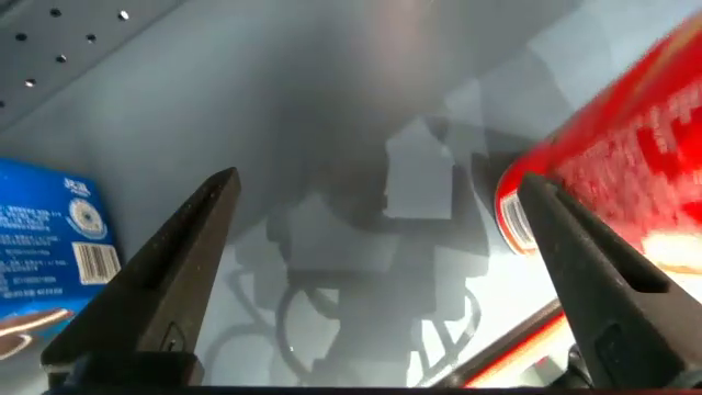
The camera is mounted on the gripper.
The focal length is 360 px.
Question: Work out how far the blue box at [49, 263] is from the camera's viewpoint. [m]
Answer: 0.170 meters.

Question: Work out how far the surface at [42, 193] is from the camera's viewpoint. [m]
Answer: 0.185 meters.

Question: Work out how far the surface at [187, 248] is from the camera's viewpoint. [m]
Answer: 0.090 meters.

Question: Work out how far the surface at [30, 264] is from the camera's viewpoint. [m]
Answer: 0.162 meters.

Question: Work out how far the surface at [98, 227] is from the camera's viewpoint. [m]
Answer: 0.209 meters.

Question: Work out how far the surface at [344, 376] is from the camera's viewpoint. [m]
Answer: 0.183 meters.

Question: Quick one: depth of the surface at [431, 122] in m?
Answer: 0.199 meters.

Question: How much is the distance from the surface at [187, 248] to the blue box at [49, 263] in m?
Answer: 0.132 meters.

